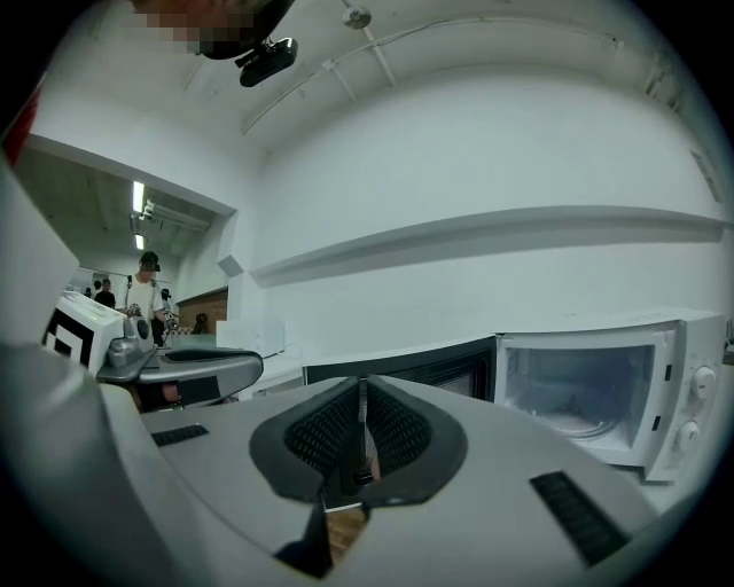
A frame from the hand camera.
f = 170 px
Quick one: pixel (221, 195) or pixel (244, 169), which is farther out from the camera? -> Pixel (244, 169).
Which is farther away in this picture, pixel (217, 222) or pixel (294, 347)? -> Pixel (217, 222).
Determine whether pixel (500, 352) is positioned farther from the camera than pixel (303, 233). -> No.
how far between pixel (221, 195) and pixel (294, 347) -> Approx. 1.63 m.
What's the camera's distance to pixel (380, 240)? -> Approx. 0.97 m.
